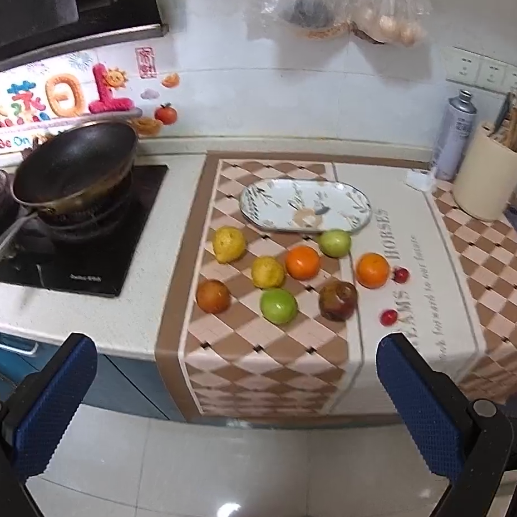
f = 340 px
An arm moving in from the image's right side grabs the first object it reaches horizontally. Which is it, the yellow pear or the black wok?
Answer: The yellow pear.
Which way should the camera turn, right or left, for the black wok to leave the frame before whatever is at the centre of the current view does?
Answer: Right.
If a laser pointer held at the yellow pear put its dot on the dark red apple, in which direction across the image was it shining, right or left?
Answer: Right.
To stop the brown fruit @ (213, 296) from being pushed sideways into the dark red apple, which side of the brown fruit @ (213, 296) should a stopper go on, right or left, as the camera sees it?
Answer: Right.
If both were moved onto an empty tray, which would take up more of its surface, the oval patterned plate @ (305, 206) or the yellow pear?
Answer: The oval patterned plate.
